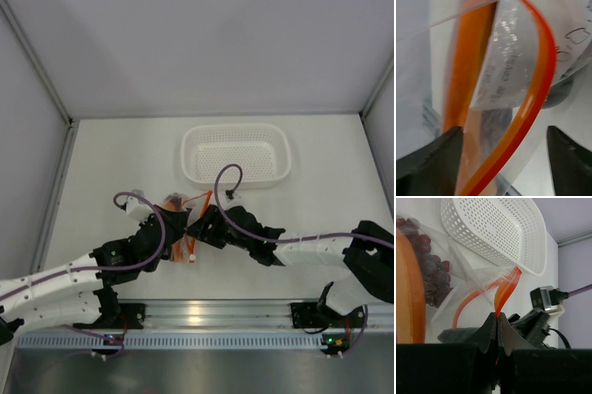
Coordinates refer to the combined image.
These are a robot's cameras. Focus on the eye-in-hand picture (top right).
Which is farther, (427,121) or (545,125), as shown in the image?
(427,121)

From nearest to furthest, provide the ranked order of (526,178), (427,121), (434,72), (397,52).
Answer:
(526,178), (434,72), (397,52), (427,121)

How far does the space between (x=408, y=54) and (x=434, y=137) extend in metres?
0.224

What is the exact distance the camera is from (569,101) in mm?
217

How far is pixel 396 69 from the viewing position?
0.616 meters

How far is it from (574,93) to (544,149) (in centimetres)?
7.9

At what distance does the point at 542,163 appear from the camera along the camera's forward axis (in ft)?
0.860

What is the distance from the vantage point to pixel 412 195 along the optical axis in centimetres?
7.1

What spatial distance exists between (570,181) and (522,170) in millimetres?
215

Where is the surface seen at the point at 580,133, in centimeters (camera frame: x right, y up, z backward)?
(7.9, -3.3, -21.1)

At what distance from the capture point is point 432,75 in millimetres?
568

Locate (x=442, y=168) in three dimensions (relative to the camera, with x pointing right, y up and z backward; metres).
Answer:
(-0.022, -0.030, -0.101)

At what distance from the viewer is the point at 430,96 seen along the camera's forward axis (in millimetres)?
675

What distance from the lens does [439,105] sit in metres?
0.555

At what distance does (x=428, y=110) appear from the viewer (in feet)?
2.098

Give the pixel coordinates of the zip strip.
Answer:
(539, 81)

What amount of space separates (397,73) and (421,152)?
22.44 inches

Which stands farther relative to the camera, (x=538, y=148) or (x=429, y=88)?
(x=429, y=88)
